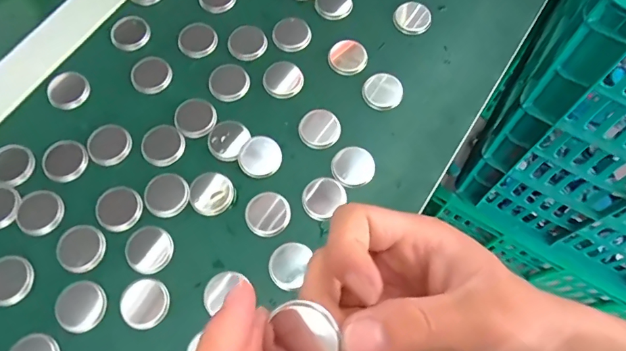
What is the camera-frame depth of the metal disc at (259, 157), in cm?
32.9
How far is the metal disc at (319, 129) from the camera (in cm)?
33.9
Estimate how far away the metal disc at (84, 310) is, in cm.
29.2
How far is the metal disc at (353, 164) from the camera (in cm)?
32.9
